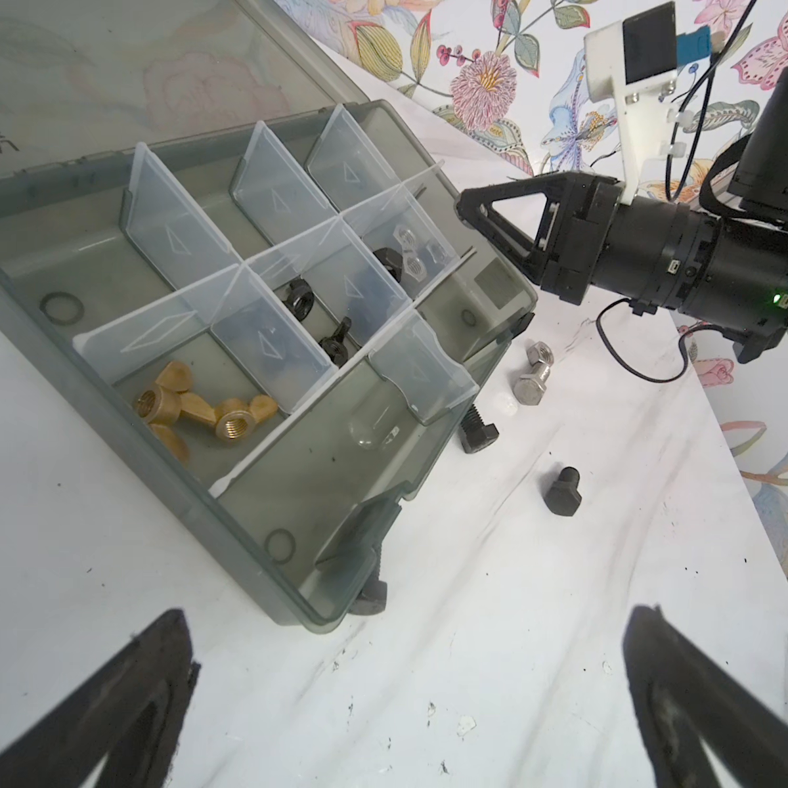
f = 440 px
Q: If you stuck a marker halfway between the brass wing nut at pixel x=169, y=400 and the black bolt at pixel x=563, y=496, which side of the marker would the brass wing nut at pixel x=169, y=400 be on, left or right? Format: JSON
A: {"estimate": "left"}
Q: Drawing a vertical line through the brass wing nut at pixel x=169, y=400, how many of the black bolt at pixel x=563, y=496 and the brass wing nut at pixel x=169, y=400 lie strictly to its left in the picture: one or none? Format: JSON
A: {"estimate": "none"}
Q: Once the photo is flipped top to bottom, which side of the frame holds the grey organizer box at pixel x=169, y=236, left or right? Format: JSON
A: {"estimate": "left"}
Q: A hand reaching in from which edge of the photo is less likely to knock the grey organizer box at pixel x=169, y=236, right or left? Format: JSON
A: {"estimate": "right"}
